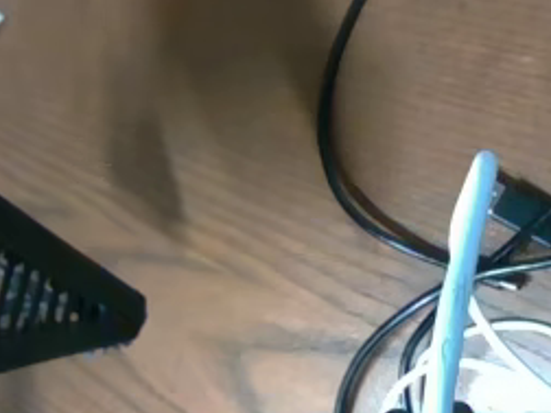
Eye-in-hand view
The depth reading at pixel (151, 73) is 0.391 metres.
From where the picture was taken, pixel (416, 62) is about 0.302 metres away.
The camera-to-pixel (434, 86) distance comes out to 0.297 metres.
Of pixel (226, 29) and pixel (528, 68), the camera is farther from pixel (226, 29).
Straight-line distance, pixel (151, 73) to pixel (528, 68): 0.202 metres.
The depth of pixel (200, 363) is 0.358 metres.
